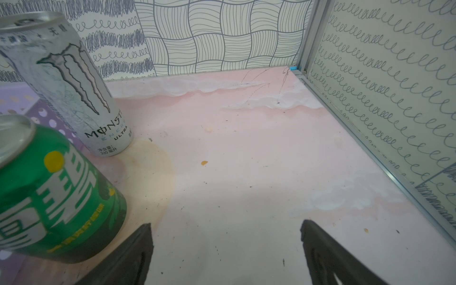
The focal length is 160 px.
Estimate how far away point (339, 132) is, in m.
0.255
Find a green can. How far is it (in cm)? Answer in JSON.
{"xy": [64, 208], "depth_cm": 10.4}
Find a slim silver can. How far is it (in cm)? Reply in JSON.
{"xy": [41, 48], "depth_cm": 12.9}
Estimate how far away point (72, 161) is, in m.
0.109
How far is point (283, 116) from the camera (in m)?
0.280
